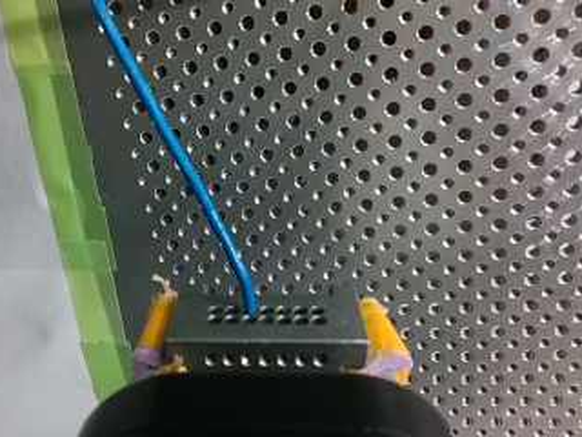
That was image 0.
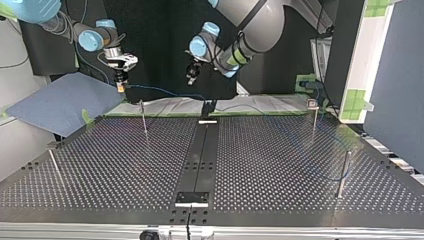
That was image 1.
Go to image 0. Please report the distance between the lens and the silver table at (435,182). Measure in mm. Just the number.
350
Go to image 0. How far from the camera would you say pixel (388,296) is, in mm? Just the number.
389
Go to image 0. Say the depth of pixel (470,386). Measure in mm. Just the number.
406
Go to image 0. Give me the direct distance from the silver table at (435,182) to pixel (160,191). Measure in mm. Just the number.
185
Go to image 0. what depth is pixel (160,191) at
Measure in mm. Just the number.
382
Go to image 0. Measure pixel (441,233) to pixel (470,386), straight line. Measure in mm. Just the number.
125
